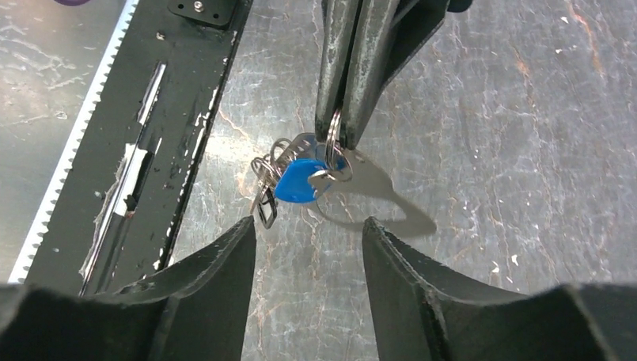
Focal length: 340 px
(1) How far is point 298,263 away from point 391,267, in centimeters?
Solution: 25.7
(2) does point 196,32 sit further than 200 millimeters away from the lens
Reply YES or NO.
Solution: YES
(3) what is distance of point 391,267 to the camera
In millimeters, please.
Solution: 96
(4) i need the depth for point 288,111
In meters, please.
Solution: 0.375
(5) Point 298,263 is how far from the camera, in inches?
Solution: 13.5
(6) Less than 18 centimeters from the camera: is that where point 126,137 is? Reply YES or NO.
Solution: NO
